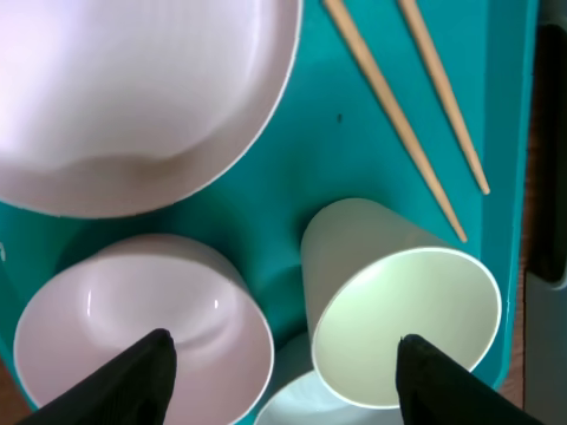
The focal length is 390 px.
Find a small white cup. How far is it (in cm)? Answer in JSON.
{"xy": [393, 285], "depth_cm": 19.7}
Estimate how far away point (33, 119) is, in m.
0.178
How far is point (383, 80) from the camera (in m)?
0.190
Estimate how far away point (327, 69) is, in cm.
18.8
